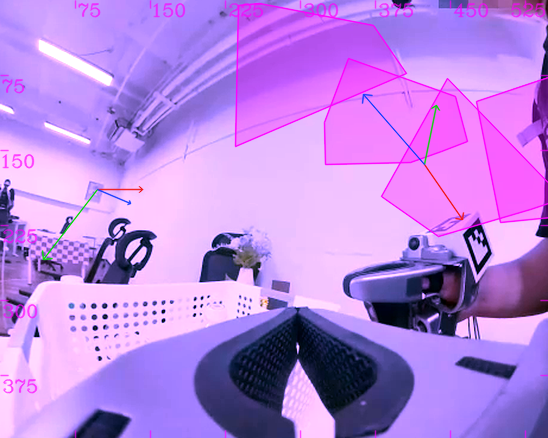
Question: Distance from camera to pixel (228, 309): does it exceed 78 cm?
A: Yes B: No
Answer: B

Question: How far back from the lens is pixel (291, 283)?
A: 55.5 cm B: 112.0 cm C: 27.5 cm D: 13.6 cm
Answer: B

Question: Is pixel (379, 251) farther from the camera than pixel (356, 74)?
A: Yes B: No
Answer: B

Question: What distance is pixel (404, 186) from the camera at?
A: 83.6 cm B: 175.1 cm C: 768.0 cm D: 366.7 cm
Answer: A

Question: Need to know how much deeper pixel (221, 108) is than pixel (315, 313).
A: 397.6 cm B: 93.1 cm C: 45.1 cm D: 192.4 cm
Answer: D

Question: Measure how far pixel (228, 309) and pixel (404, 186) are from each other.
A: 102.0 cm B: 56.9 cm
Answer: A

